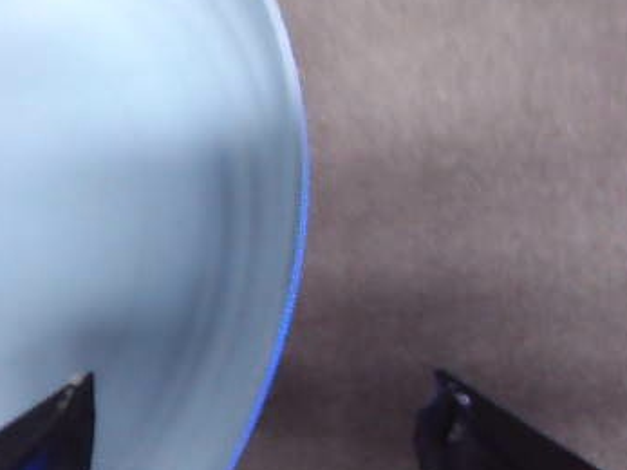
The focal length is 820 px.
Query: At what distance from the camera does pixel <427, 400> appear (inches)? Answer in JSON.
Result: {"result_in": 10.6}
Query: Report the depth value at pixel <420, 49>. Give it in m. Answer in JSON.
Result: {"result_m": 0.282}
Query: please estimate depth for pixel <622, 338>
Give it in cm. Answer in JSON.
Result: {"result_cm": 24.6}
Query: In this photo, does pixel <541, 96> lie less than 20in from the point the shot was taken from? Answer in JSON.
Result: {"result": true}
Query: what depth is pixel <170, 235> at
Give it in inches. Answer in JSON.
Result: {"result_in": 8.0}
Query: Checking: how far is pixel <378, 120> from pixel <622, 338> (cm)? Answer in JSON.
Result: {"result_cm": 10.5}
